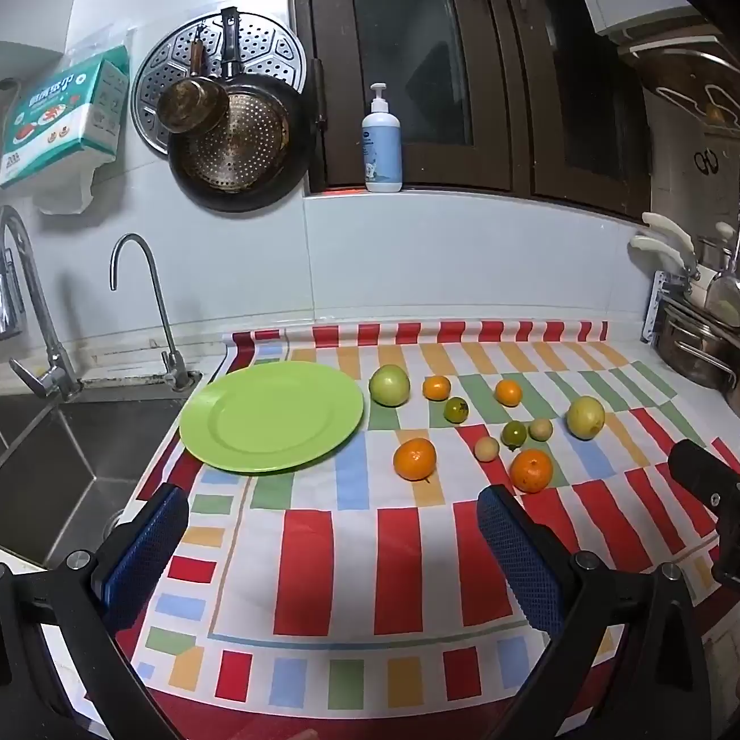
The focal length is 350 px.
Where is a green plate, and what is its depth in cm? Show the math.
Pixel: (265, 417)
Opposite edges: (180, 435), (363, 398)
Span in pixels = √((363 − 180)² + (435 − 398)²) = 187 px
Physical span ≈ 21.8 cm
Depth = focal length × physical span ÷ span in pixels = 350 × 21.8 ÷ 187 = 40.8 cm
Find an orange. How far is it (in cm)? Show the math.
Pixel: (414, 458)
Opposite edges: (395, 470), (435, 450)
Span in pixels = √((435 − 395)² + (470 − 450)²) = 45 px
Physical span ≈ 4.1 cm
Depth = focal length × physical span ÷ span in pixels = 350 × 4.1 ÷ 45 = 31.9 cm
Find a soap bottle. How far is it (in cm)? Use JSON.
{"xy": [382, 147], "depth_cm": 43.5}
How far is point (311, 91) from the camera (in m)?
0.41
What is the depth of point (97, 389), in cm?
55.6
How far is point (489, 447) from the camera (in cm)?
32.0
